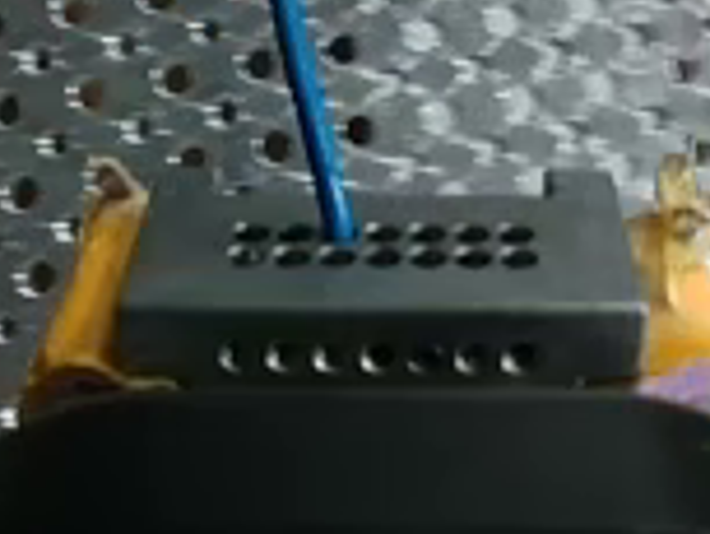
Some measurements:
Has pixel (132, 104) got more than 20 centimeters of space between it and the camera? yes
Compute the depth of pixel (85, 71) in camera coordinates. 32 centimeters
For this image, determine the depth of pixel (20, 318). 33 centimeters
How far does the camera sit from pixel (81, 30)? 32 centimeters
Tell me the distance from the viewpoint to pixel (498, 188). 33 centimeters
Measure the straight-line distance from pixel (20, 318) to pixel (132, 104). 6 centimeters
